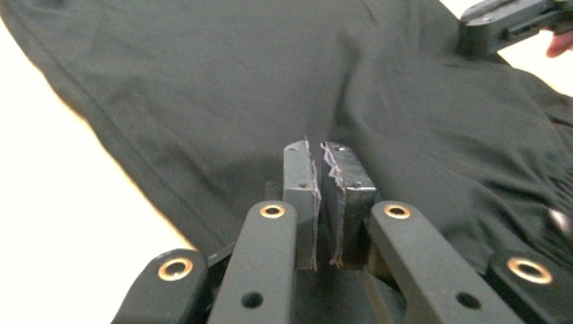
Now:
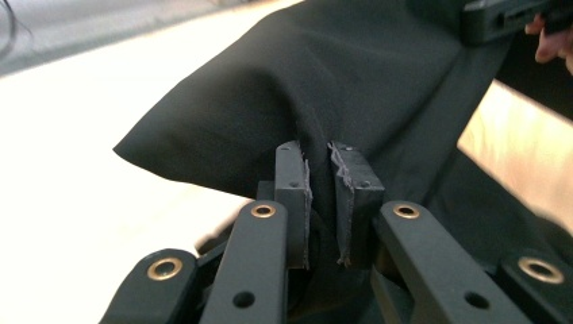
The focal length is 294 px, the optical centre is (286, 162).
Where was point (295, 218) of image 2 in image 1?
on the gripper
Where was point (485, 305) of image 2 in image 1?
on the gripper
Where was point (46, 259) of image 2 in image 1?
out of view
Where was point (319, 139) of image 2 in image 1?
moved
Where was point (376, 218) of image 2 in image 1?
on the gripper
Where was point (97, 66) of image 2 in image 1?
out of view
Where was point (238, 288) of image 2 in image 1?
on the gripper
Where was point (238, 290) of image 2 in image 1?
on the gripper
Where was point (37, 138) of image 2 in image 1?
out of view
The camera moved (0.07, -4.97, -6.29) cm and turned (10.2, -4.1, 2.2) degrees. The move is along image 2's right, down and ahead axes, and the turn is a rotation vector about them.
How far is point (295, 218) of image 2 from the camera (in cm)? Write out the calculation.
In image 1: it moves with the camera, so can't triangulate
Depth by eye ≈ 8.1 cm
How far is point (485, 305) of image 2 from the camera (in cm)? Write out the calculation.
In image 1: it moves with the camera, so can't triangulate
Depth by eye ≈ 4.6 cm
